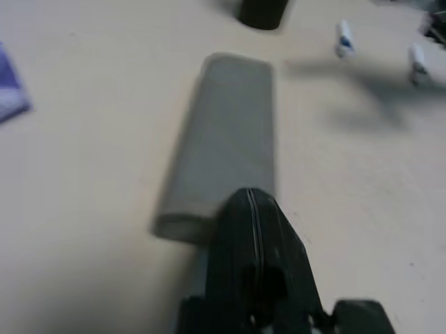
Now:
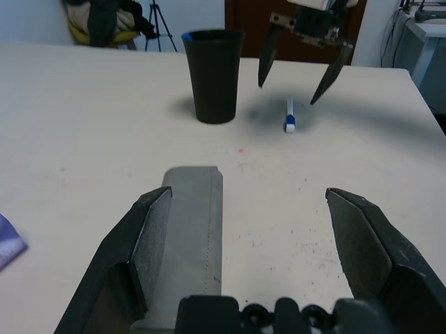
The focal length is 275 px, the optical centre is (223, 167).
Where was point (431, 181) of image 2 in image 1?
out of view
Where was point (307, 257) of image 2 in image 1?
[365, 184]
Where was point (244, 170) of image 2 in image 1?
[292, 82]
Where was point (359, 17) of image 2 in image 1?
out of view
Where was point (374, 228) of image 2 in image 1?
on the gripper
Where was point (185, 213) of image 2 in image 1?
[237, 105]
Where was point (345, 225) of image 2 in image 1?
on the gripper
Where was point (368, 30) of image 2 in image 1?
out of view
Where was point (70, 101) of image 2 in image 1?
out of view
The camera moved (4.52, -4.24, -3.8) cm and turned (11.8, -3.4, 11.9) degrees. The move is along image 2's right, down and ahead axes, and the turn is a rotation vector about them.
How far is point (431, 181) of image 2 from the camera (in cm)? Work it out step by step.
Same point in image 1: out of view, so can't triangulate
Depth ≈ 27.9 cm
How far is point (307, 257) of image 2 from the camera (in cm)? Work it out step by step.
Same point in image 1: (365, 184)
Lens distortion: small
With the camera's turn undone = (365, 184) rotated by (-11.8, 3.4, -11.9) degrees = (397, 210)
Disparity in x = 397 - 307 = 90 px
Pixels from centre = 397 - 223 = 174 px
Depth = (focal length * move right - pixels from centre * move ahead) / disparity = (275 * 4.52 - 174 * (-3.8)) / 90 = (1243 - (-661.2)) / 90 = 1904.2 / 90 = 21.2 cm
